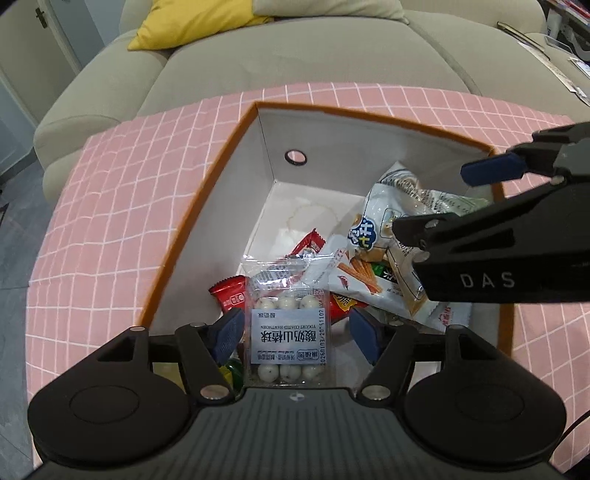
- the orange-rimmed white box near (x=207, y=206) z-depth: 18.3 centimetres
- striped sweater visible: no
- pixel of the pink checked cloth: (x=122, y=206)
